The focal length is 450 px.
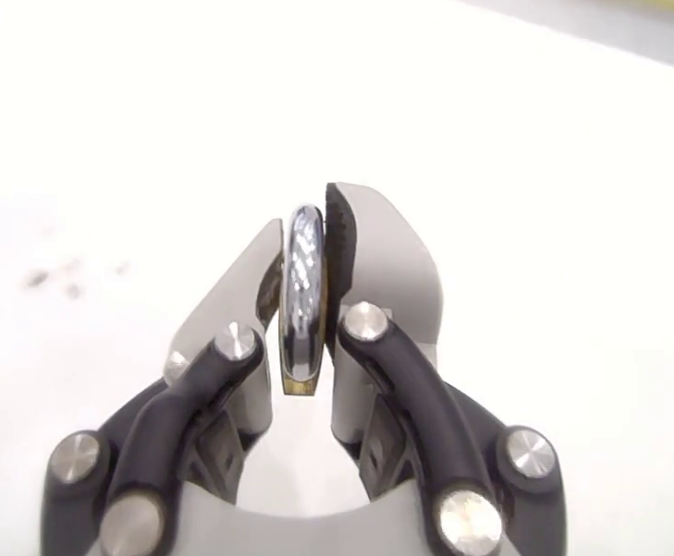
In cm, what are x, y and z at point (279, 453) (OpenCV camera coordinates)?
(-2.6, 7.7, 20.1)

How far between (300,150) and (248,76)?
9.7 centimetres

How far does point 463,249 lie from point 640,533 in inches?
5.78

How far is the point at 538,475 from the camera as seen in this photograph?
0.253 ft

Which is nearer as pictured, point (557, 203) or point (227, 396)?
point (227, 396)

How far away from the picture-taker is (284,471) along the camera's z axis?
0.650 ft

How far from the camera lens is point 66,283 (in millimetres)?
239

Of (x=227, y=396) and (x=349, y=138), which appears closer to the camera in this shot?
(x=227, y=396)

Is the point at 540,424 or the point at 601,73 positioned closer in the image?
the point at 540,424

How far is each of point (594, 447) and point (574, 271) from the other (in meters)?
0.092

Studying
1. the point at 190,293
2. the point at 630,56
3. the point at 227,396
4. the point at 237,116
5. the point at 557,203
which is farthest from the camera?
the point at 630,56

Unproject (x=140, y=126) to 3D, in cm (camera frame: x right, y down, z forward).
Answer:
(-14.2, -10.8, 30.5)

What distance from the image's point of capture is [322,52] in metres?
0.355

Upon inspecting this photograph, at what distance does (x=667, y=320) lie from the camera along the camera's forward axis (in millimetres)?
238

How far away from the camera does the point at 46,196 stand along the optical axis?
0.884 feet

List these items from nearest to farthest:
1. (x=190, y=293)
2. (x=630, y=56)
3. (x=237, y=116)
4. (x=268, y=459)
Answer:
(x=268, y=459), (x=190, y=293), (x=237, y=116), (x=630, y=56)

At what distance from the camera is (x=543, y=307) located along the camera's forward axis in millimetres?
240

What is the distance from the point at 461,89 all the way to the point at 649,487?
0.888 feet

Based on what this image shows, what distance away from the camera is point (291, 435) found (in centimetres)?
20.5

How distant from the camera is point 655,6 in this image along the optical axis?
1.511 metres

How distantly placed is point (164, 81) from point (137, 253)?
16.6cm

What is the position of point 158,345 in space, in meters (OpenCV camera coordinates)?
(-0.090, 0.034, 0.223)

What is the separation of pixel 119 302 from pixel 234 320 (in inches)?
6.56
